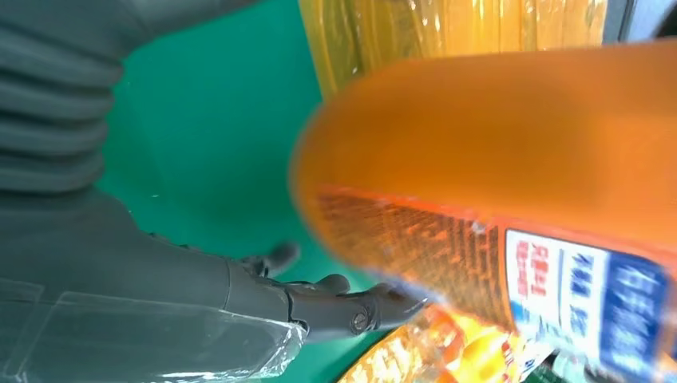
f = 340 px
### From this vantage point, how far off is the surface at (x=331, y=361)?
Maybe 0.333 meters.

